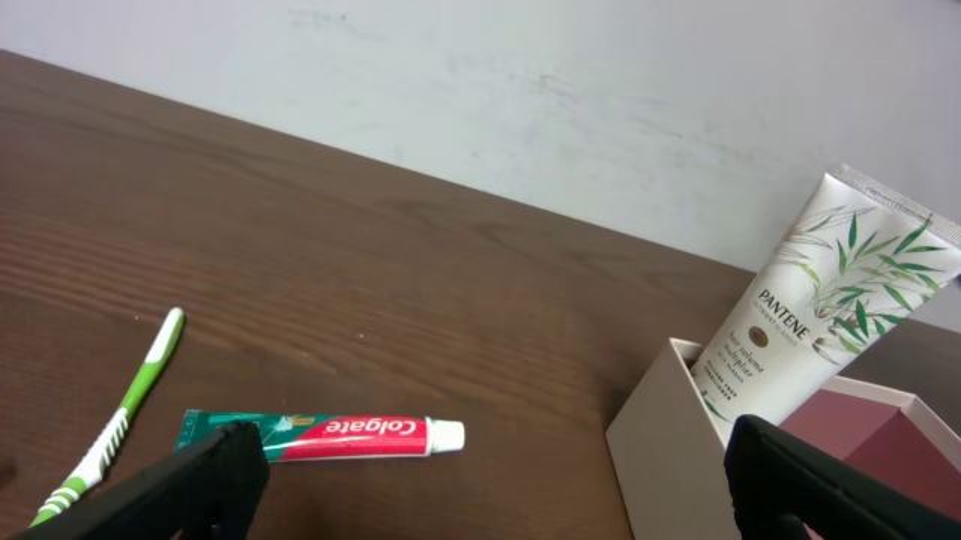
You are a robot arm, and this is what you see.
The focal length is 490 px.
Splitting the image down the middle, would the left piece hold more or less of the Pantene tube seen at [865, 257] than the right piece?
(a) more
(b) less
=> (b)
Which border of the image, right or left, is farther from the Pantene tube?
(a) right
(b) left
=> (b)
